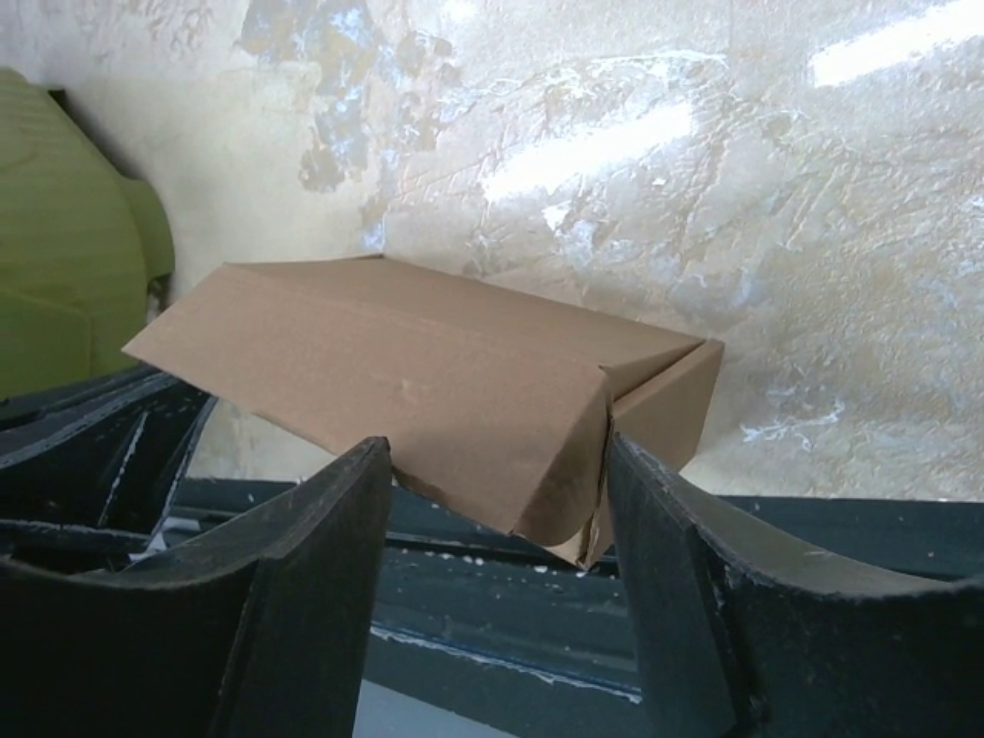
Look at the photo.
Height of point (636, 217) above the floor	0.0 centimetres
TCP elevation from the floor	11.2 centimetres
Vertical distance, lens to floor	22.2 centimetres
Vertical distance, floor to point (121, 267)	3.7 centimetres
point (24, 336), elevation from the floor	10.0 centimetres
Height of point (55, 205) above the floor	6.8 centimetres
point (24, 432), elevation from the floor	16.1 centimetres
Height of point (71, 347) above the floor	7.2 centimetres
